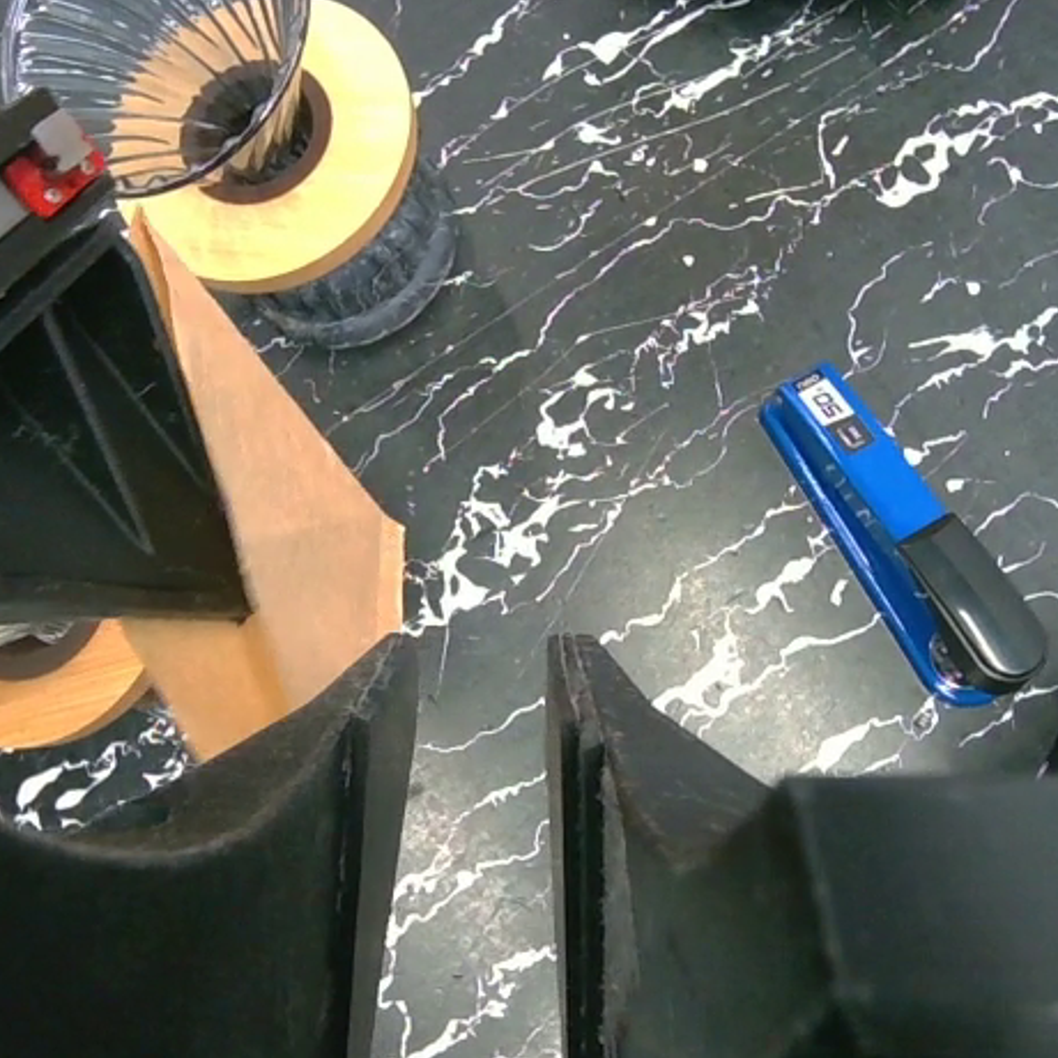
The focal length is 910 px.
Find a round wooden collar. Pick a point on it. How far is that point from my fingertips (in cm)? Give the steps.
Where the fingertips would meet: pixel (479, 648), depth ~ 14.9 cm
Round wooden collar: pixel (8, 709), depth ~ 27.2 cm
Ahead = object depth - fingertip depth = 27.2 - 14.9 = 12.3 cm
Right of the fingertips ~ -14.9 cm
Down from the fingertips ~ 3.3 cm
Distance = sqrt(ahead**2 + right**2 + down**2) = sqrt(12.3**2 + (-14.9)**2 + 3.3**2) = 19.6 cm
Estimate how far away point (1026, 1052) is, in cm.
2.9
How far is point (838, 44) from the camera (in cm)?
42.8
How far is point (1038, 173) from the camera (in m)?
0.403
